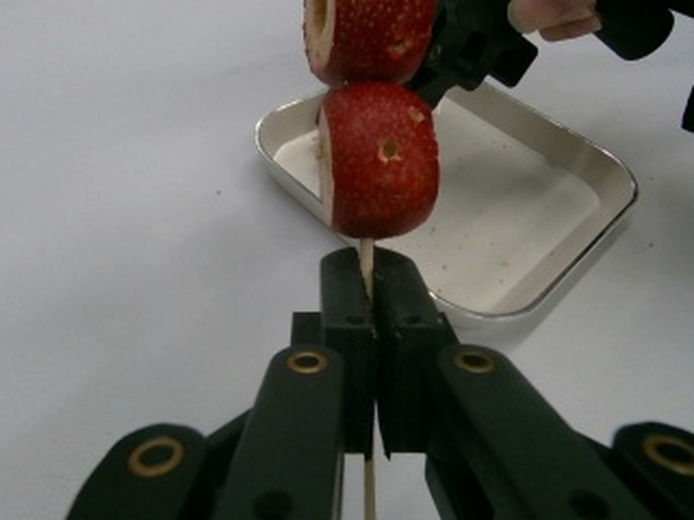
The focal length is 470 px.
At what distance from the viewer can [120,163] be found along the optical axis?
21.7 centimetres

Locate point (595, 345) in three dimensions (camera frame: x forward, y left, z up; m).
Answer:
(0.195, -0.099, -0.034)

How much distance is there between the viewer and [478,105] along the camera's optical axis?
0.937 ft

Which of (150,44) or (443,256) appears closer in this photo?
(443,256)

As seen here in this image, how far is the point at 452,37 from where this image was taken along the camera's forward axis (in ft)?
0.553

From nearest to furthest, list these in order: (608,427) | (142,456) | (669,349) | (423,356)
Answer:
(142,456) → (423,356) → (608,427) → (669,349)

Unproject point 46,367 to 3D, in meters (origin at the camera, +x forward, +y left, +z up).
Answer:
(0.150, 0.101, -0.036)

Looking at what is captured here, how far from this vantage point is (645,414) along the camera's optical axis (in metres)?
0.178

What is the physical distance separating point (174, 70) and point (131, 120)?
54 millimetres

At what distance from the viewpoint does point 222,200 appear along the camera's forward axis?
0.213 meters

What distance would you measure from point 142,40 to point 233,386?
245 millimetres

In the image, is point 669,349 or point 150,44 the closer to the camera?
point 669,349

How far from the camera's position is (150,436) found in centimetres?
5.9

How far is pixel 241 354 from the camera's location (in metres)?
0.166

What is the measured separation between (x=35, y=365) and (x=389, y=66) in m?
0.147

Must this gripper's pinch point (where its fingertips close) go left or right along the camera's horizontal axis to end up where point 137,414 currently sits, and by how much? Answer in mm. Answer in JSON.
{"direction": "left", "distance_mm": 69}

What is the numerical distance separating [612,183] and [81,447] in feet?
0.861

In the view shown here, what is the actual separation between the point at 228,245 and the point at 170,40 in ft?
0.595

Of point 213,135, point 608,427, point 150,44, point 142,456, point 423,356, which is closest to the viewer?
point 142,456

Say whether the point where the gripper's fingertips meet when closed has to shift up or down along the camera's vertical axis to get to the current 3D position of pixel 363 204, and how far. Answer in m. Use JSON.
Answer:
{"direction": "up", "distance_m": 0.017}

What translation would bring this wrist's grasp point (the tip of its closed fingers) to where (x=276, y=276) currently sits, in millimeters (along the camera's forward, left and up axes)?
(76, 31, 1)

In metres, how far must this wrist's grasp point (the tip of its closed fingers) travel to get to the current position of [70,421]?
0.102

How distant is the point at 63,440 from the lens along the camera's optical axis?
0.449ft

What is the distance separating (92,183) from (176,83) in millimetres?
91

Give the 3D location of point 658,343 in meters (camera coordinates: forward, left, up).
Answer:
(0.201, -0.127, -0.034)

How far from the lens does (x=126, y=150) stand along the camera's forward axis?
0.224 metres

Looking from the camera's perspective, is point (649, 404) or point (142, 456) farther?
point (649, 404)
